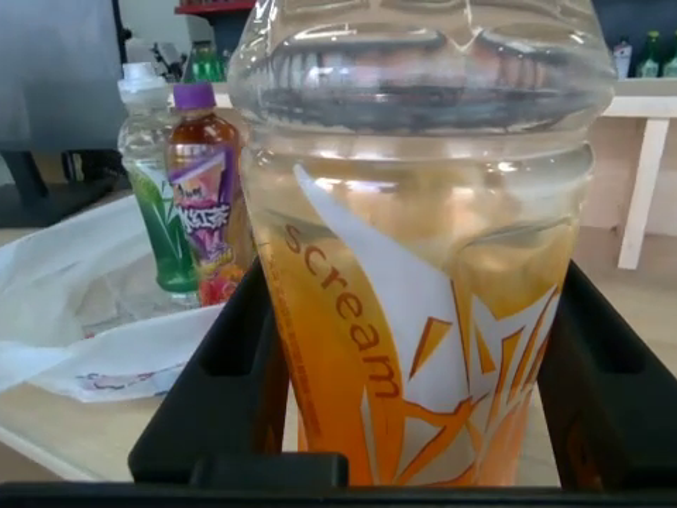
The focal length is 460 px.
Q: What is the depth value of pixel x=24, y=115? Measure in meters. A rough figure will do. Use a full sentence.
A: The camera sees pixel x=24, y=115 at a depth of 0.77 meters.
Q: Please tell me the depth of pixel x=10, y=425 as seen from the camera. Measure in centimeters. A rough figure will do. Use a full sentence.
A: Pixel x=10, y=425 is at a depth of 37 centimeters.
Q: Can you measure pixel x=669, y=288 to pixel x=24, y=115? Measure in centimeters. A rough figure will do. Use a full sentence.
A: A string stretched from pixel x=669, y=288 to pixel x=24, y=115 would measure 92 centimeters.
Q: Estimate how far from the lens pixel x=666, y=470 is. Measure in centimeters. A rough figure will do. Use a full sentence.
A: The distance from the camera to pixel x=666, y=470 is 6 centimeters.
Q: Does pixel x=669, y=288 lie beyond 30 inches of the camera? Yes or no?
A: No.
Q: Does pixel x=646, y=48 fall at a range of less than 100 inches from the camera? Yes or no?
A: Yes.
